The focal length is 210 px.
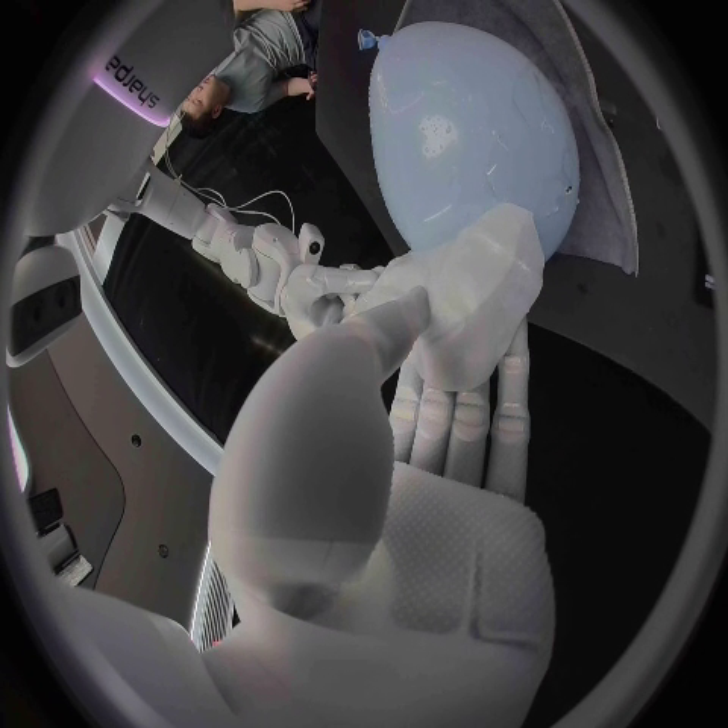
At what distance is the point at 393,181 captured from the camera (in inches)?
5.02

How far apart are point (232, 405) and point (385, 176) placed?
141.2 centimetres

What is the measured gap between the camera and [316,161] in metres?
0.913

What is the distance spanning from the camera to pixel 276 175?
88.6cm

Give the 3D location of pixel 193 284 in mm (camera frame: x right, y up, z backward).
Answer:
(-1048, 388, -949)

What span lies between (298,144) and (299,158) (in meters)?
0.075

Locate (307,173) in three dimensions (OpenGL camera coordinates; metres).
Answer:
(-0.326, 0.839, -0.921)

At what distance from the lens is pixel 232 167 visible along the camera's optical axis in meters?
0.806

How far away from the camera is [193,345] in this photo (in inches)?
40.84

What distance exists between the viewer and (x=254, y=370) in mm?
1146

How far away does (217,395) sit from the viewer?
1.142 m

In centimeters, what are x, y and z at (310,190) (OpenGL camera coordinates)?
(-30.8, 76.2, -95.2)

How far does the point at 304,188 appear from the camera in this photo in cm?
94.2

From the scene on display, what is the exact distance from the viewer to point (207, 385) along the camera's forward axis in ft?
3.663

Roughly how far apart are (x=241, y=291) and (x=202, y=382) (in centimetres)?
57.6
